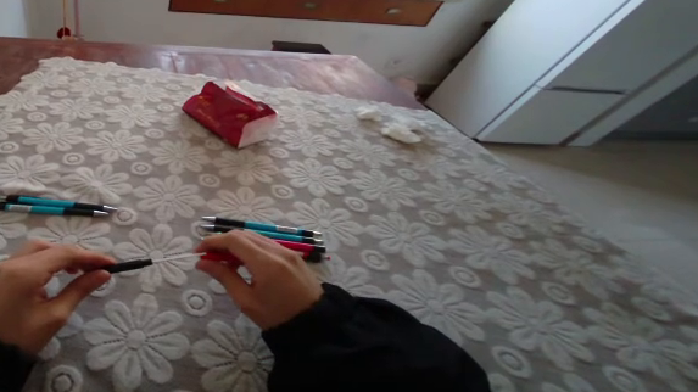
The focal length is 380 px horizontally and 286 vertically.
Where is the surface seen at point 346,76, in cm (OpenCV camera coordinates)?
(0.9, -36.2, 93.3)

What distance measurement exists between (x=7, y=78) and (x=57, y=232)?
44.9cm

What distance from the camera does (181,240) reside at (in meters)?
0.405

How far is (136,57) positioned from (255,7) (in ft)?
4.110

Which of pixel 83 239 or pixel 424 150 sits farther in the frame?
pixel 424 150

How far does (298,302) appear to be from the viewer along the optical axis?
1.105 ft

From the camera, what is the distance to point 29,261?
237mm

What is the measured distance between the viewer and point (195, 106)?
0.561 metres

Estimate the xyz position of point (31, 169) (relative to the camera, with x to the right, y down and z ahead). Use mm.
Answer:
(-376, -28, 374)

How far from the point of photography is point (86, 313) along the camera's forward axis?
0.309 meters

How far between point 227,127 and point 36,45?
0.543 m

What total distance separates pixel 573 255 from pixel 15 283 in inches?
24.85

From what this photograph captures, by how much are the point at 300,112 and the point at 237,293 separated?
48.2cm

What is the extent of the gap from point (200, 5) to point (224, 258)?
1764 mm

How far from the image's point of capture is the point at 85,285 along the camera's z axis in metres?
0.281

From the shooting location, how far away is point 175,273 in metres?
0.376

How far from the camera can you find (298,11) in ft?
5.722

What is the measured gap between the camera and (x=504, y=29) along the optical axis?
213.3 cm

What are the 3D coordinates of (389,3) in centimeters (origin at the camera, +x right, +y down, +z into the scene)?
(23.1, -125.3, 199.4)
